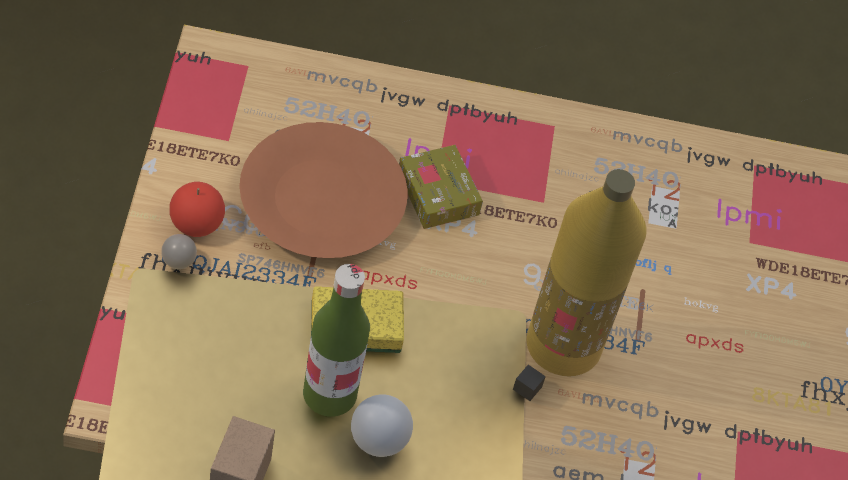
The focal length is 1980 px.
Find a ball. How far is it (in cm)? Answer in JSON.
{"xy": [179, 251], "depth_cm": 221.5}
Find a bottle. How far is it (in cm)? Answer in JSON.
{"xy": [338, 346], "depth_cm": 204.6}
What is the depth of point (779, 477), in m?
2.189
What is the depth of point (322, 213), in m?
2.312
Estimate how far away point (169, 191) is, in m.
2.307
